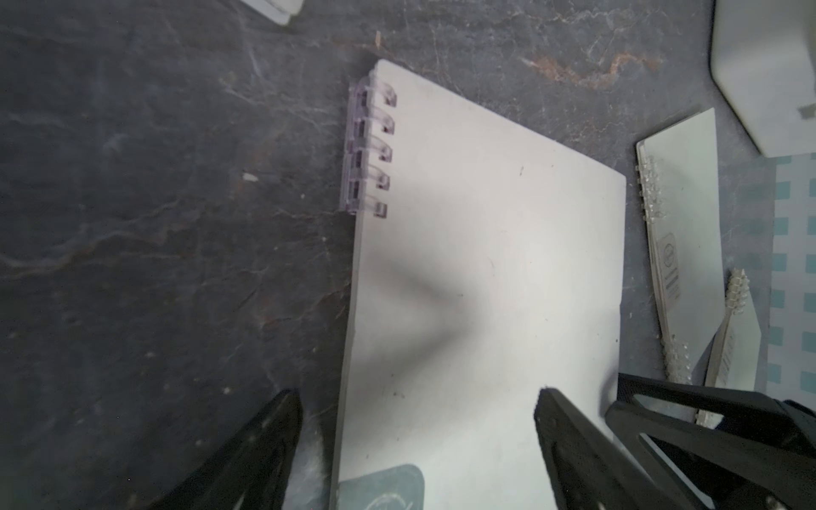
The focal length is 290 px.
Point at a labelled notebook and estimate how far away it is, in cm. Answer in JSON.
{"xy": [678, 153], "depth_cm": 24.3}
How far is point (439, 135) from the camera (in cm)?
11.8
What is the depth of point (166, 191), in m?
0.080
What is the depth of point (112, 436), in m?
0.075
